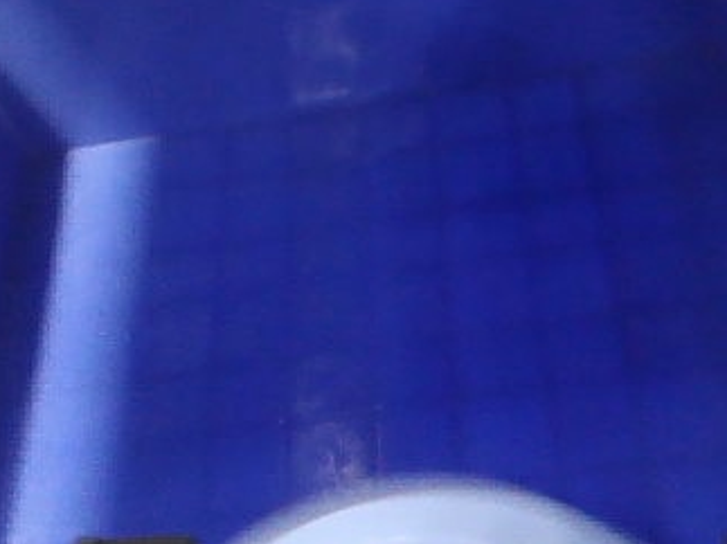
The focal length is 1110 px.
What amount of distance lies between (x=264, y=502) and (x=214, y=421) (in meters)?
0.042

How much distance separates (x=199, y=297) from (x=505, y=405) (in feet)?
0.454

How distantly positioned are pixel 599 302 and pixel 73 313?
0.213 m

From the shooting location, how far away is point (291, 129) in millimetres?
499

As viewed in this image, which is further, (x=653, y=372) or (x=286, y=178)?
(x=286, y=178)

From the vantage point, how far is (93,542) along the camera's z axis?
11.3 centimetres

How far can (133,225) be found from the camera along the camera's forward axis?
19.16 inches

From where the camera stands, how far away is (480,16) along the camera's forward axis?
461 millimetres

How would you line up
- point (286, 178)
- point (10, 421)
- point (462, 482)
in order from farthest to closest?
point (286, 178) > point (10, 421) > point (462, 482)

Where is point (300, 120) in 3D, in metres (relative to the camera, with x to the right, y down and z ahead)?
(-0.028, -0.068, 0.500)

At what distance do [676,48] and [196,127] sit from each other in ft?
0.699

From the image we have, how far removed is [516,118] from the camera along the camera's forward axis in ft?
1.560

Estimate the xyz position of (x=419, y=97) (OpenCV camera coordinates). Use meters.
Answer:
(0.025, -0.077, 0.493)

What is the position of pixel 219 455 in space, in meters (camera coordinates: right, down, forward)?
(-0.052, 0.067, 0.406)

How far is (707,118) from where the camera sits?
0.449 meters

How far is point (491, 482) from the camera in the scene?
14.70 inches

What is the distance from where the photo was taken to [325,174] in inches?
18.87

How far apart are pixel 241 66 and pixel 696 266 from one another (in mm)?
208

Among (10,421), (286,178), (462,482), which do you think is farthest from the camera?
(286,178)

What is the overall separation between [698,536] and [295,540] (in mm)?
127

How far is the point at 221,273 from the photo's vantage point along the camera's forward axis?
460mm

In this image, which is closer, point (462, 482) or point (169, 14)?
point (462, 482)

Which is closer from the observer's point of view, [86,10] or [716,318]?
[716,318]
